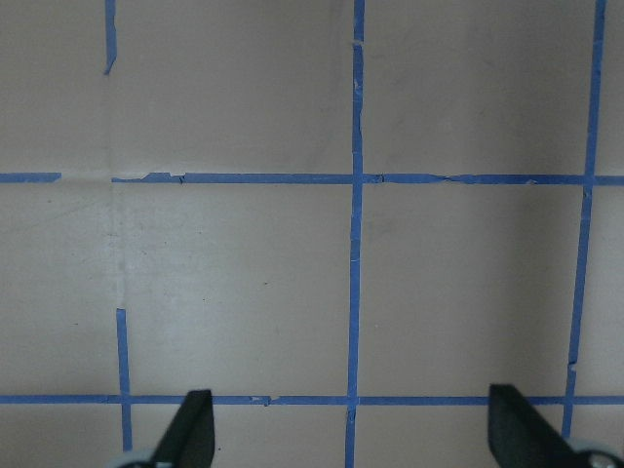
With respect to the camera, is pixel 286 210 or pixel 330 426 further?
pixel 330 426

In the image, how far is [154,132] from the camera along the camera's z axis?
0.458 metres

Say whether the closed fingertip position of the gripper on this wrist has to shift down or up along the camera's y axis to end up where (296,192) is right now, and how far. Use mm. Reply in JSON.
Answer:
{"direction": "up", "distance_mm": 100}

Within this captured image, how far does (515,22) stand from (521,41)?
1.9 centimetres

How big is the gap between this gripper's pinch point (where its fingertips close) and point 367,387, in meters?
0.354

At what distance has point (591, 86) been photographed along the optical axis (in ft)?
1.491

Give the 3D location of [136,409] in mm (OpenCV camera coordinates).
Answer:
(-195, 191, 495)

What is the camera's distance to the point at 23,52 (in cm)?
44.8

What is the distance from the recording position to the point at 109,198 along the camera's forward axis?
0.466m

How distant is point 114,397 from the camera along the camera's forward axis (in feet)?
1.618

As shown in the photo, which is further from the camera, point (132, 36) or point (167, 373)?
point (167, 373)

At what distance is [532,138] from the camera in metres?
0.461

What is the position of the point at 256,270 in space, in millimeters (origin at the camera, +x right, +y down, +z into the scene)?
(-60, 38, 477)

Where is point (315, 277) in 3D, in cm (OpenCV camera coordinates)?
(0.1, 4.6, 47.8)

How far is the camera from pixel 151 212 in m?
0.468

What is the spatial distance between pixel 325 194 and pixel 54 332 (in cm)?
32.5

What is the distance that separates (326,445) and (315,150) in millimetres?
321

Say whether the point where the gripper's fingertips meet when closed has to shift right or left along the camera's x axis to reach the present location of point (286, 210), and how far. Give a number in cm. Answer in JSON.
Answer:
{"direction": "left", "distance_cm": 4.1}

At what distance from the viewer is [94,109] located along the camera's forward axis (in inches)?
17.91

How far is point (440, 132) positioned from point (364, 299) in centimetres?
19.0

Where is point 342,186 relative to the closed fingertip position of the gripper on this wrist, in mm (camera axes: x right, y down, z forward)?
(18, -106, 306)

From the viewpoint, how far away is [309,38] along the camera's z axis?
44.8 centimetres

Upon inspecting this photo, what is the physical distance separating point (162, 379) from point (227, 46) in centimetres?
35.5

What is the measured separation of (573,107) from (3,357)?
25.72 inches

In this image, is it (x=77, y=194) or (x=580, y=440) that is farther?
(x=580, y=440)
